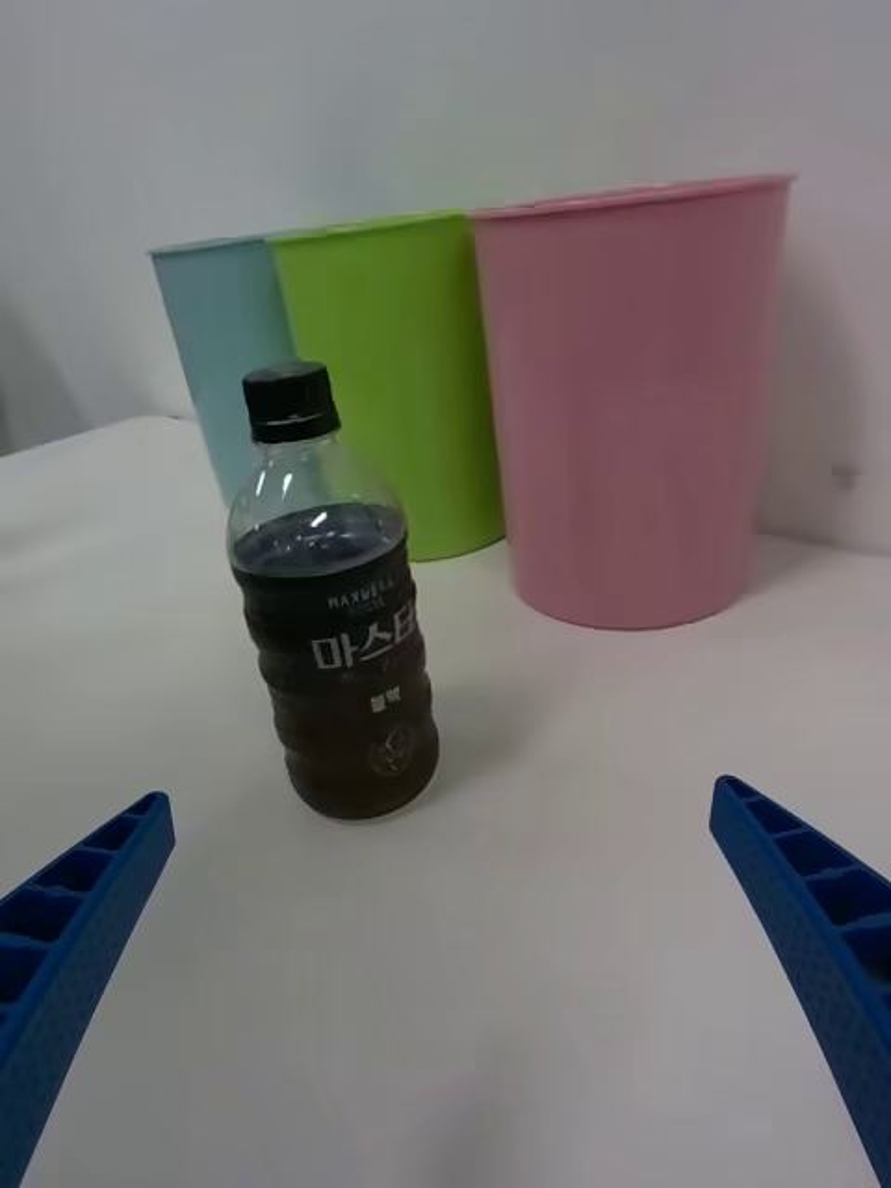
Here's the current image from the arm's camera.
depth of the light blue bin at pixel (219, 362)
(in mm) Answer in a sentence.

The light blue bin at pixel (219, 362) sits 585 millimeters from the camera.

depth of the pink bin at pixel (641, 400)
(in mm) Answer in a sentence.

The pink bin at pixel (641, 400) sits 358 millimeters from the camera.

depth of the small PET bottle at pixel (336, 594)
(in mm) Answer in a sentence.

The small PET bottle at pixel (336, 594) sits 258 millimeters from the camera.

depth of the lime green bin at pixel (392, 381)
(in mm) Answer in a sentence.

The lime green bin at pixel (392, 381) sits 471 millimeters from the camera.

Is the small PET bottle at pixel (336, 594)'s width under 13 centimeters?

Yes

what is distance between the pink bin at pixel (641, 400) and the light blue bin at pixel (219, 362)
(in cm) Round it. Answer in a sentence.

Measured in 3D, the distance from the pink bin at pixel (641, 400) to the light blue bin at pixel (219, 362) is 37 centimeters.

